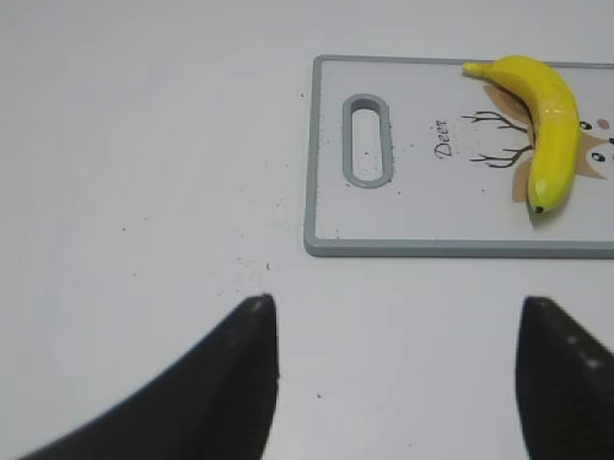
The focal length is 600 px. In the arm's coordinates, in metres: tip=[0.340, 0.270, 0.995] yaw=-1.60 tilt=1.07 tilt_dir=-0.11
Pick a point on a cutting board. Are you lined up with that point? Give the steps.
Cutting board: pixel (423, 149)
Spot straight below the gripper: below the image
Gap right in the image ≈ 0.061 m
Gap up in the image ≈ 0.287 m
Image right, in the arm's axes = (cos(yaw), sin(yaw)) = (cos(-1.60), sin(-1.60)) = (-0.029, -1.000)
Image up, in the arm's axes = (-sin(yaw), cos(yaw)) = (1.000, -0.029)
Move = gap right * image right + gap up * image up = 0.061 * (-0.029, -1.000) + 0.287 * (1.000, -0.029) = (0.285, -0.069) m
Goal = tip + move = (0.340, 0.270) + (0.285, -0.069) = (0.625, 0.201) m
Length of the move = sqrt(0.285^2 + (-0.069)^2) = 0.293 m
Lined up (within 0.02 m)? 0.293 >= 0.02, so no
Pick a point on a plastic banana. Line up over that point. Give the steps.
Plastic banana: pixel (526, 76)
Spot straight below the gripper: below the image
Gap right in the image ≈ 0.145 m
Gap up in the image ≈ 0.352 m
Image right, in the arm's axes = (cos(yaw), sin(yaw)) = (cos(-1.60), sin(-1.60)) = (-0.029, -1.000)
Image up, in the arm's axes = (-sin(yaw), cos(yaw)) = (1.000, -0.029)
Move = gap right * image right + gap up * image up = 0.145 * (-0.029, -1.000) + 0.352 * (1.000, -0.029) = (0.348, -0.155) m
Goal = tip + move = (0.340, 0.270) + (0.348, -0.155) = (0.688, 0.115) m
Length of the move = sqrt(0.348^2 + (-0.155)^2) = 0.381 m
Lined up to begin with (within 0.02 m)? 0.381 >= 0.02, so no
